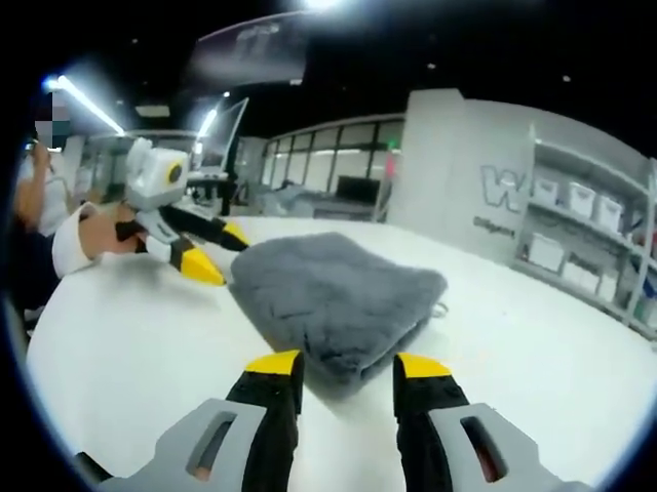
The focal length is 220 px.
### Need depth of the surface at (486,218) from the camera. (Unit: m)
2.167 meters

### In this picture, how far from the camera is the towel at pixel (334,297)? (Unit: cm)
19.0 centimeters

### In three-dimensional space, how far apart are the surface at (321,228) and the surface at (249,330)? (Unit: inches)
23.1 inches

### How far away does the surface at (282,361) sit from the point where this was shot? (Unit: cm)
9.3 centimeters

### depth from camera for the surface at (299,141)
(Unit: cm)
510.1 centimeters

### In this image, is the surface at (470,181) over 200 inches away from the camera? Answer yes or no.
No

